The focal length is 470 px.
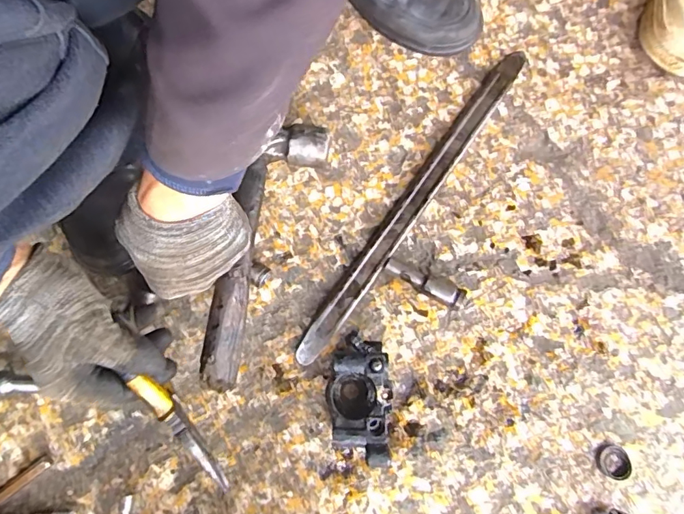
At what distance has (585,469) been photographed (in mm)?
425

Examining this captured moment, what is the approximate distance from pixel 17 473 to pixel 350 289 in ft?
1.091

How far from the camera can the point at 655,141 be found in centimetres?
49.8

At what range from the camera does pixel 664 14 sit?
49.1cm

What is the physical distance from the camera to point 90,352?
0.306m

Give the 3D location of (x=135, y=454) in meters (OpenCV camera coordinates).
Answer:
(-0.184, 0.176, 0.422)

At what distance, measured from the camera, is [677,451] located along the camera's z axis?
1.415 feet

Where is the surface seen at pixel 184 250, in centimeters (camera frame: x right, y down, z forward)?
(-12.0, -0.5, 35.8)

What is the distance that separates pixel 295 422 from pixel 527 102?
400 millimetres

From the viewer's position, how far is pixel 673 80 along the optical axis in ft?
1.674

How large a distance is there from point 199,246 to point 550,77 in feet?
1.332

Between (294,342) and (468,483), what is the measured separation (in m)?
0.200

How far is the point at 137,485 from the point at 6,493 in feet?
0.358

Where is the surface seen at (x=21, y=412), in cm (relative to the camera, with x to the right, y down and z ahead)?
(-29.0, 14.1, 42.8)

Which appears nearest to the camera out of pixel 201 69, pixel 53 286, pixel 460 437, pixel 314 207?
pixel 201 69

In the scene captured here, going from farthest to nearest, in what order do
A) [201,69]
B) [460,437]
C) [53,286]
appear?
[460,437], [53,286], [201,69]

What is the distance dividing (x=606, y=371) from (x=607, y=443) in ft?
0.209

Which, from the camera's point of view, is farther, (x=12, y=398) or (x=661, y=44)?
(x=661, y=44)

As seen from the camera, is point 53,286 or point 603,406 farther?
point 603,406

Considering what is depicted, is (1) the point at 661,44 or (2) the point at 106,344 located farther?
(1) the point at 661,44

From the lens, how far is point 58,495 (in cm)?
41.4

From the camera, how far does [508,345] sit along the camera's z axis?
0.448 meters

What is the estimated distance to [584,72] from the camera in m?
0.512
